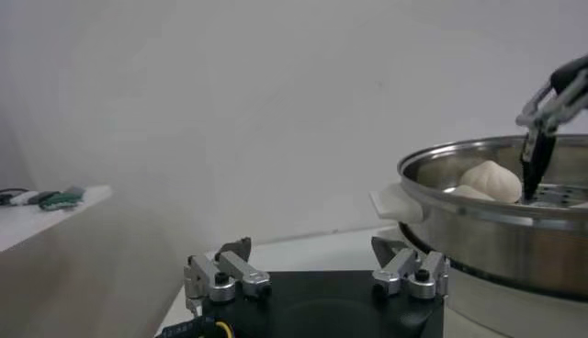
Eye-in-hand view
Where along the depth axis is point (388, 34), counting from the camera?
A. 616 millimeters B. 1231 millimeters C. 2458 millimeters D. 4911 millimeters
A.
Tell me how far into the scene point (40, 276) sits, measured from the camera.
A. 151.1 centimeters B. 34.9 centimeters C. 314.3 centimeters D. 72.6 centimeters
D.
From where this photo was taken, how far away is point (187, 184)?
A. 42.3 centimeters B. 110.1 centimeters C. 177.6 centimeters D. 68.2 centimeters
D.
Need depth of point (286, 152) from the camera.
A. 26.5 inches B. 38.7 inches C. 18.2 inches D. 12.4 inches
A.
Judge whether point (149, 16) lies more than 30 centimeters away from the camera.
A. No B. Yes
B.
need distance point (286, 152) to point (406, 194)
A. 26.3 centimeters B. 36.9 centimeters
B.
